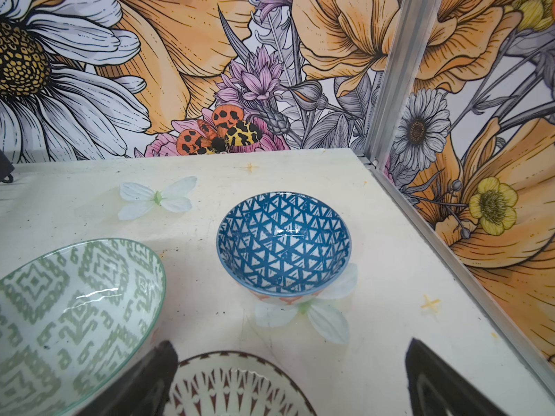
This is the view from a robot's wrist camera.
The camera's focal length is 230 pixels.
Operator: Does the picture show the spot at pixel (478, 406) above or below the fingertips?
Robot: below
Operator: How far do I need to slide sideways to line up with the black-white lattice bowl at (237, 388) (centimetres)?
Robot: left 3.2 cm
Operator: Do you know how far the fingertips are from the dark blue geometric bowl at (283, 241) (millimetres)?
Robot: 162 mm
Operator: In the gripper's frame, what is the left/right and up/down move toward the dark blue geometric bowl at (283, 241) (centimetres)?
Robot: left 0.9 cm / down 4.8 cm
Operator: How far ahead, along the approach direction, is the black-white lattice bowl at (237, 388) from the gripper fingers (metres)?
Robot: 0.018 m
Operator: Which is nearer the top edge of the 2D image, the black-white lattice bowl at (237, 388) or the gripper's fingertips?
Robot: the gripper's fingertips
